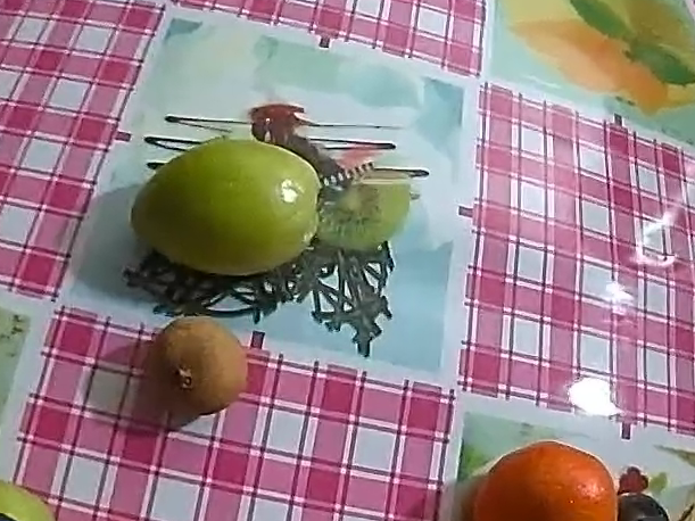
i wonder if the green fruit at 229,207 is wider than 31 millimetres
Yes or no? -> yes
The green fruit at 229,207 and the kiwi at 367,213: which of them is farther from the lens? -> the kiwi
